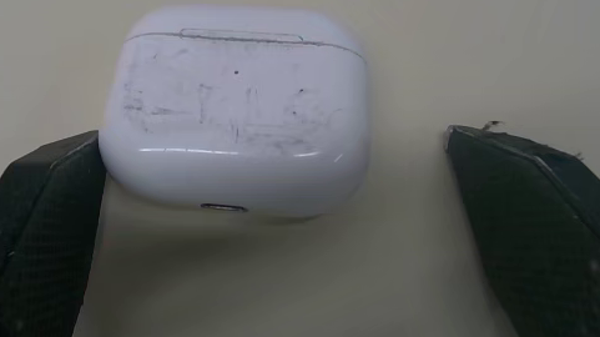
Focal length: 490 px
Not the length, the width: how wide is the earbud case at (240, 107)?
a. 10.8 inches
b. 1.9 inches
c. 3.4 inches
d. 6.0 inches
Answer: b
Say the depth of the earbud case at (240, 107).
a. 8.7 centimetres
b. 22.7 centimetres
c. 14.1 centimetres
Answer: a
